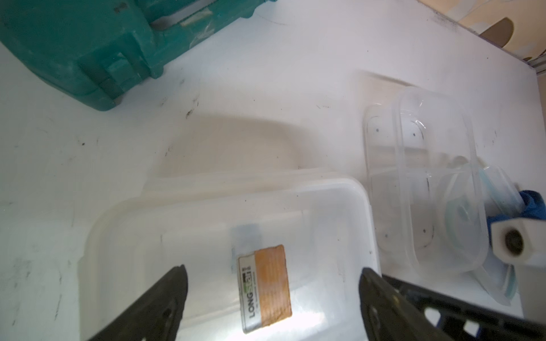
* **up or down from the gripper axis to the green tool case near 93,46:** up
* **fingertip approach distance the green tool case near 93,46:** 8 cm
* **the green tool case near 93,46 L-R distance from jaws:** left: 11 cm
